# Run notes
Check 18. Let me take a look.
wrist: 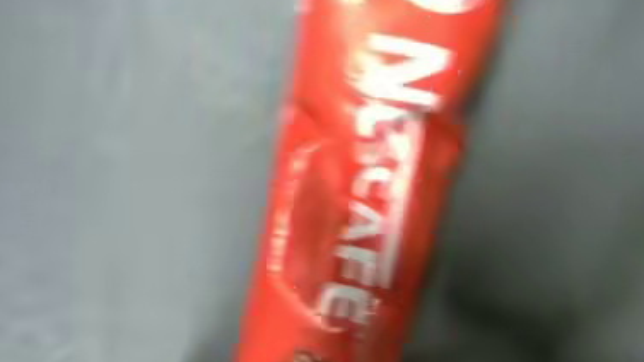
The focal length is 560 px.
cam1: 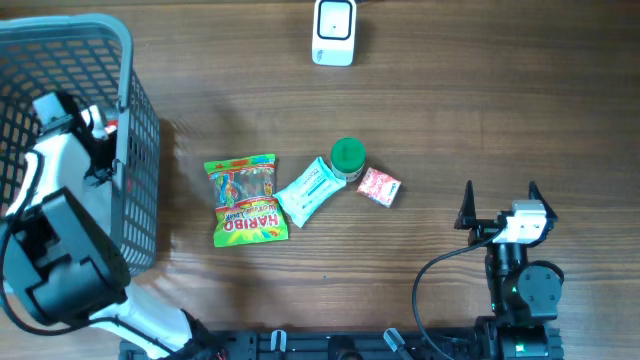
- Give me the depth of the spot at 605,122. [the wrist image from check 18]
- 3.6 in
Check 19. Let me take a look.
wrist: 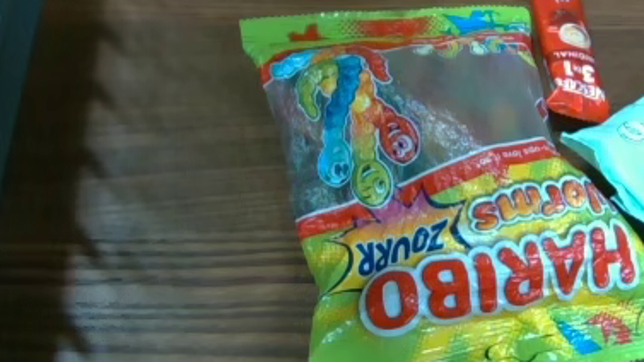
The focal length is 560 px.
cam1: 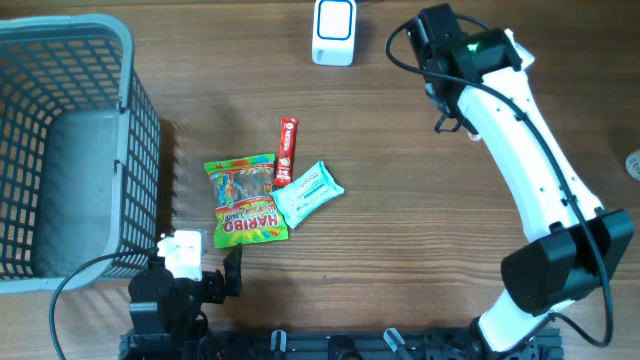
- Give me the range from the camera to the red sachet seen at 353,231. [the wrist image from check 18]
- 3.1 in
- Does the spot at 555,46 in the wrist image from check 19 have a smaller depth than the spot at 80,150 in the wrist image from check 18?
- no
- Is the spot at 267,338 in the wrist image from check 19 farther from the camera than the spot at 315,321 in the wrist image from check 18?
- yes
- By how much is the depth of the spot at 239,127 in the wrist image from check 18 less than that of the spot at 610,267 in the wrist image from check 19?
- 3.8 in
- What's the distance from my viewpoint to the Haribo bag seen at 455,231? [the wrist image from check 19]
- 7.6 in
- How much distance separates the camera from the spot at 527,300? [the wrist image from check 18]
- 3.7 in
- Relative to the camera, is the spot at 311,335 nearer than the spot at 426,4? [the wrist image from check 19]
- yes
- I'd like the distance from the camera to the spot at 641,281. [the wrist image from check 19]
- 7.6 in
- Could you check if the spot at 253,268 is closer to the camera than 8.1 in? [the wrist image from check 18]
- yes
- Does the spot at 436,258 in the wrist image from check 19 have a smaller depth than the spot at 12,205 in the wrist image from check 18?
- no
